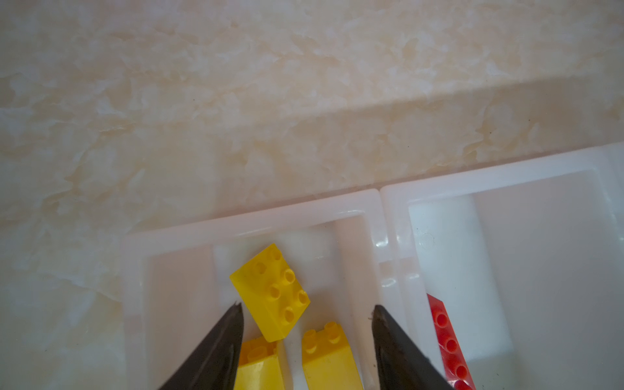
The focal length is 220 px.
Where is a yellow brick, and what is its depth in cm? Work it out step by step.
Position in the image: (276, 299)
Edge pixels: (248, 309), (296, 279)
Span in the image = √((296 - 248)² + (309 - 279)²) = 57 px
True span ≈ 3.7 cm
Depth = focal length × true span / span in the image = 220 × 3.7 / 57 = 14.3 cm
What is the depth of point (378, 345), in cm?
8.8
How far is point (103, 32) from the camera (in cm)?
19.4
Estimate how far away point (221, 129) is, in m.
0.19
